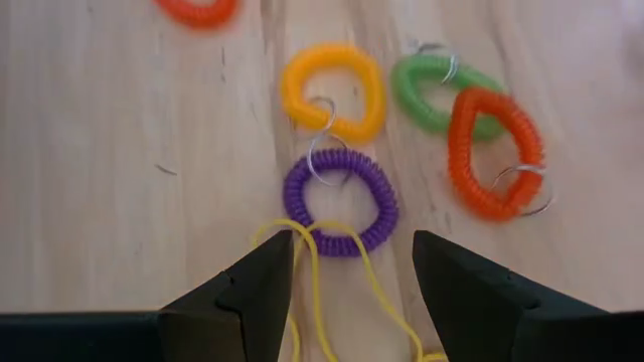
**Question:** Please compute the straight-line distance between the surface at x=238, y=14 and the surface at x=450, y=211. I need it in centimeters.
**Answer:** 15.0 centimeters

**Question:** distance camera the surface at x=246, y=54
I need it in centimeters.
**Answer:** 17.0 centimeters

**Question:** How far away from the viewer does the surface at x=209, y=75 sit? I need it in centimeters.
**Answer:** 16.9 centimeters

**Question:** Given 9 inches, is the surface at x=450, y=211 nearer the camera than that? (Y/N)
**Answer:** Y

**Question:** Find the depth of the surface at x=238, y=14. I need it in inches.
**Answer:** 6.9 inches

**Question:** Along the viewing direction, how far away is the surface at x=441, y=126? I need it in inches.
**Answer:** 6.0 inches

